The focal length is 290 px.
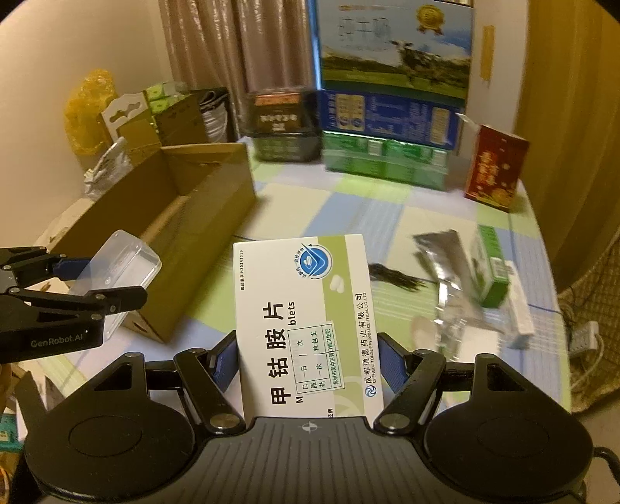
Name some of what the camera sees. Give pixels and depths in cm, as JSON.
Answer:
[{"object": "green carton", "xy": [492, 268], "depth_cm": 33.1}, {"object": "silver foil pouch", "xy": [446, 264], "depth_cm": 34.6}]

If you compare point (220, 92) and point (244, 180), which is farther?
point (220, 92)

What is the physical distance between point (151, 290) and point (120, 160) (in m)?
1.057

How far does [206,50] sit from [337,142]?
1543mm

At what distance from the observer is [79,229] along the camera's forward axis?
368 mm

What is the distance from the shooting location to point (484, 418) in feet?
0.170

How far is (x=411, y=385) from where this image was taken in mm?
73

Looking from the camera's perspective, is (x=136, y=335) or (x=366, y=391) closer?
(x=366, y=391)

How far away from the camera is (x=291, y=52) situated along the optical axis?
1.265 metres

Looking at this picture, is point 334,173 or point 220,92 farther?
point 220,92

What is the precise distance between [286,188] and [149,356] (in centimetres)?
41.7

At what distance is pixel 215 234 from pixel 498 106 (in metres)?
0.862

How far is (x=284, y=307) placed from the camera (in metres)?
0.130

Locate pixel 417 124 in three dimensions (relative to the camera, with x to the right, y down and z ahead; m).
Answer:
(0.204, -0.272, 0.470)

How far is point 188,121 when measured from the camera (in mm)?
1226

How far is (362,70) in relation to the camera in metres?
0.432

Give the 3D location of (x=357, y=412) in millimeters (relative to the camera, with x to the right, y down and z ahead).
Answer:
(22, 65, 120)

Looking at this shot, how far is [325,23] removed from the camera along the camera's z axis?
382 mm
